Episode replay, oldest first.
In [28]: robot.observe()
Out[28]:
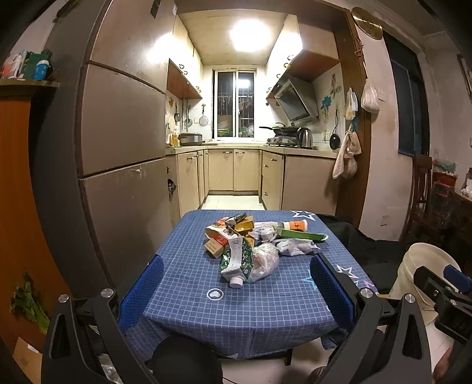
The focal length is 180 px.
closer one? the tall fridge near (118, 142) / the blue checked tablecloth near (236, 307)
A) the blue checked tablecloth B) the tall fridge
A
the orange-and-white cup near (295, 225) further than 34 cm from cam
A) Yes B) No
A
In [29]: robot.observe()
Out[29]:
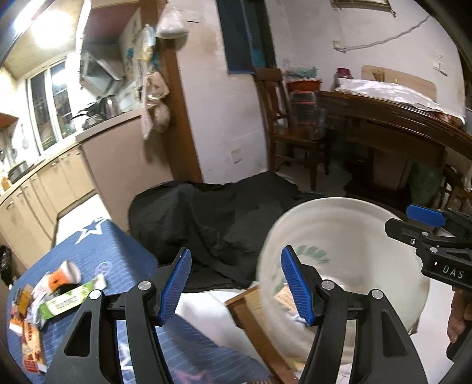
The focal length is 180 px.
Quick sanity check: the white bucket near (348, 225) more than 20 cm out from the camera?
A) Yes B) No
A
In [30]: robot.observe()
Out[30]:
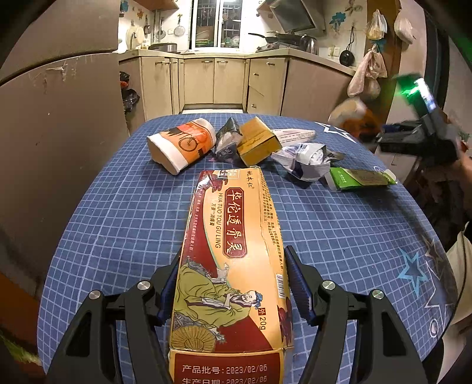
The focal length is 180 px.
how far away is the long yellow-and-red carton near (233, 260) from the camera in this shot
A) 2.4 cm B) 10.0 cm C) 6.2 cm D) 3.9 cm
B
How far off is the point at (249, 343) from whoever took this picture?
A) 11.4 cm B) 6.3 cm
B
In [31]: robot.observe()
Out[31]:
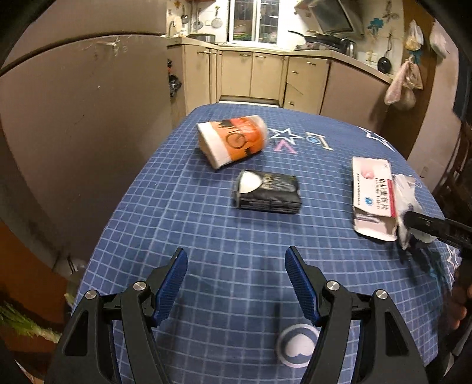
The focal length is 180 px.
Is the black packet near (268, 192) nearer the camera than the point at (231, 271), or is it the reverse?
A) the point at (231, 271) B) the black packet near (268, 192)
A
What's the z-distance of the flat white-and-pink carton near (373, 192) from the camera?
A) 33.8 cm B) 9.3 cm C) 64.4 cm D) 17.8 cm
D
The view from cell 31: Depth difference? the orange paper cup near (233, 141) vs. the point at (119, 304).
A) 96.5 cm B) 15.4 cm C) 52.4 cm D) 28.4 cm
B
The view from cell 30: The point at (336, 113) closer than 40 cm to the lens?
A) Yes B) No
A
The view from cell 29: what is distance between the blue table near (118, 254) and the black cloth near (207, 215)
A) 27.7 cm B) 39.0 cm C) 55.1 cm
C
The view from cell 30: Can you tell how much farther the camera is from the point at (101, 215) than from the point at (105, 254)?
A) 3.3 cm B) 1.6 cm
A
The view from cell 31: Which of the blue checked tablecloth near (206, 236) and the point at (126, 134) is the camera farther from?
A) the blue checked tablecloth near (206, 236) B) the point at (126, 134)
B
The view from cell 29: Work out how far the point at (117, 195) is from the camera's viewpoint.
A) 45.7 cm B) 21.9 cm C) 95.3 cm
C
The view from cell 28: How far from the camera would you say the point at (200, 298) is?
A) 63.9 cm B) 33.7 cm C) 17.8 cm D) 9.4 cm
B
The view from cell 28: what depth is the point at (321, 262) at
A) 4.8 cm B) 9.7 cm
B
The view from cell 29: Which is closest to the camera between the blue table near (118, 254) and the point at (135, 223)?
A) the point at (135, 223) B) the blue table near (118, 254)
B
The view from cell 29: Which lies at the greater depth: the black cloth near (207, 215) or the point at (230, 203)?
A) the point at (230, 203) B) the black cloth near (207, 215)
A
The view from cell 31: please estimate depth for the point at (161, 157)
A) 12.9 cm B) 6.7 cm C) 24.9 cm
C
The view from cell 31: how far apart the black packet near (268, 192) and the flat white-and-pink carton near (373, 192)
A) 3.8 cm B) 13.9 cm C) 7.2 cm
B
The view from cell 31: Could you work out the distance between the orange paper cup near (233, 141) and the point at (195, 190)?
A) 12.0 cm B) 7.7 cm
B
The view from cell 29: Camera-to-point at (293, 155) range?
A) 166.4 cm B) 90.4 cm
A
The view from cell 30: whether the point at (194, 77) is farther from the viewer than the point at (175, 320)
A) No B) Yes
B
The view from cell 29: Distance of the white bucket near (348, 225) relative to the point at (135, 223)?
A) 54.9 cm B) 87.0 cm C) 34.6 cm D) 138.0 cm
B
